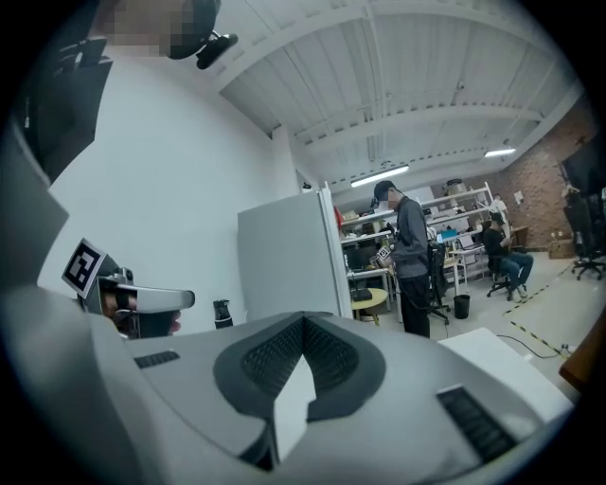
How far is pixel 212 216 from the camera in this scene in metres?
0.771

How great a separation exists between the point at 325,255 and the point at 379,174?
8.650 ft

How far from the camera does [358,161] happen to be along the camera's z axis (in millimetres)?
2626

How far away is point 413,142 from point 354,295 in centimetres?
297.0

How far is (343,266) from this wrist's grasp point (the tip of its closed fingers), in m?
0.545

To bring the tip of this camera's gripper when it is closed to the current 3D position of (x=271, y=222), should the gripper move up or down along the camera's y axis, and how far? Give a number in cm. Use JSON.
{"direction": "up", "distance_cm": 14.9}

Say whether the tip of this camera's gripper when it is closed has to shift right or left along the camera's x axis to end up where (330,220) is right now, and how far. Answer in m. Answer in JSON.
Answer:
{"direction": "right", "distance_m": 0.137}

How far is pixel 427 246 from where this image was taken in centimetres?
84.8

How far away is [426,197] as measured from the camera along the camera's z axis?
2964 mm

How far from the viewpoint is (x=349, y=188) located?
3.509 metres

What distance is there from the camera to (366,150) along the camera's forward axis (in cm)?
228.3

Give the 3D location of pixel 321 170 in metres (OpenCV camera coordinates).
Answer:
(0.394, -1.485, 2.828)

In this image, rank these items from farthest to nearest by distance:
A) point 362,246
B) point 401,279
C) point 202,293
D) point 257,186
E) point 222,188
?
point 362,246 → point 257,186 → point 401,279 → point 222,188 → point 202,293

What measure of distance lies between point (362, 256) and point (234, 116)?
3192 mm

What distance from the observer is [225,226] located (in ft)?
2.780

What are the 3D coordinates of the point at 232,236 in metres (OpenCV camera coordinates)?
(-0.462, -0.025, 0.879)

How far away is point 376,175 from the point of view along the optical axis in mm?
2474

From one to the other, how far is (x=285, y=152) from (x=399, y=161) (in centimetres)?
272.2

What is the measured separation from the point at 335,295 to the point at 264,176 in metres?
1.278

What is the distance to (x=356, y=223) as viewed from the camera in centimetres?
327.0

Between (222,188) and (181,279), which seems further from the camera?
(222,188)

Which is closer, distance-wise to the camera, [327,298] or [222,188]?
[327,298]

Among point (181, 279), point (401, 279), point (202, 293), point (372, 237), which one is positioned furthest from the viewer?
point (372, 237)

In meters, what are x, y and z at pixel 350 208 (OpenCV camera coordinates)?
(1.351, -0.881, 3.855)

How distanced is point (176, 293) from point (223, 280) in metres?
0.686

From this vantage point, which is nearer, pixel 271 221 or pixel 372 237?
pixel 271 221

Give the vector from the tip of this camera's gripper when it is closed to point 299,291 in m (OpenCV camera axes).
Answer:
(-0.009, 0.198, 0.567)
